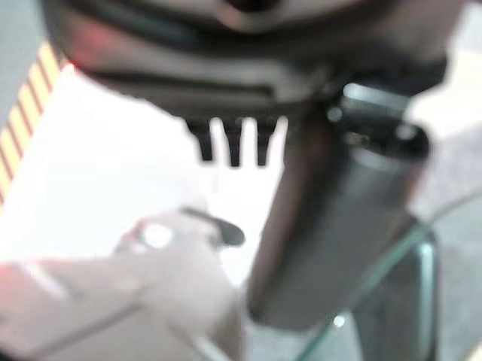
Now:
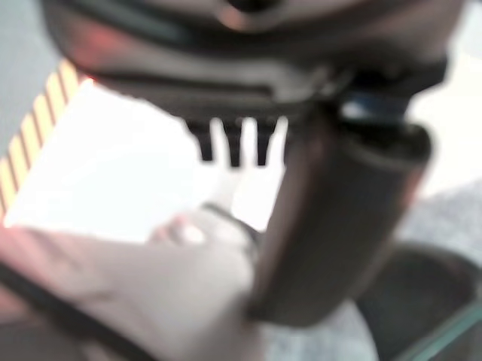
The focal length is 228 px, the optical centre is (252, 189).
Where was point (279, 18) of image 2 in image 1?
on the gripper
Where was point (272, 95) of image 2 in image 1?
on the gripper
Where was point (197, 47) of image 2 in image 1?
on the gripper
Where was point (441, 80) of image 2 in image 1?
on the gripper
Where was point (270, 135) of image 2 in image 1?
on the gripper
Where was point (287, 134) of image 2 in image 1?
on the gripper
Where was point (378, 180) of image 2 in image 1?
on the gripper
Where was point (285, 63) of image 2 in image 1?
on the gripper
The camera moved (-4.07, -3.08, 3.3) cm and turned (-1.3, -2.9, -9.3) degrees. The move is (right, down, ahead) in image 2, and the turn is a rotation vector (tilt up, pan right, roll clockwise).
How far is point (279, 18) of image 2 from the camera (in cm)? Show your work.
Same point in image 1: it moves with the camera, so can't triangulate
Estimated depth ≈ 3.9 cm
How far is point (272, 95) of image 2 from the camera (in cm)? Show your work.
Same point in image 1: it moves with the camera, so can't triangulate
Estimated depth ≈ 5.2 cm
